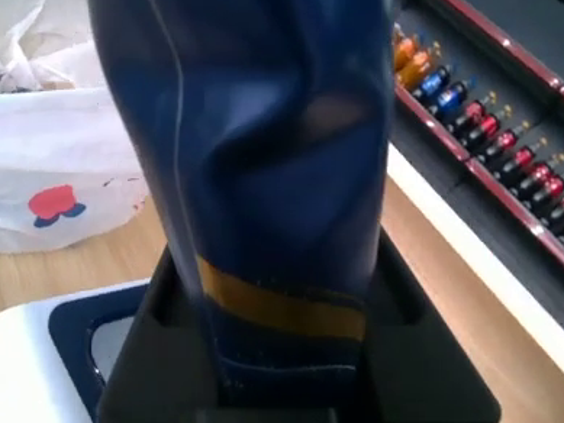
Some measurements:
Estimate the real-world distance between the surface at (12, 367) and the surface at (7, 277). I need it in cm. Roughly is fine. About 11 cm apart.
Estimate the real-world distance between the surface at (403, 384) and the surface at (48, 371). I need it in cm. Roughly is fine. About 10 cm apart.
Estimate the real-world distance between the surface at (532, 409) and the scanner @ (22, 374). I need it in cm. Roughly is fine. About 43 cm apart.
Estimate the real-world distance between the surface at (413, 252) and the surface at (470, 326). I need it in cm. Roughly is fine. About 8 cm apart.
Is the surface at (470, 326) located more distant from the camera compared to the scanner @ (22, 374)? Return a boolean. True
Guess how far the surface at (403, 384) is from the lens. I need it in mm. The camera is 72 mm from the surface at (403, 384).
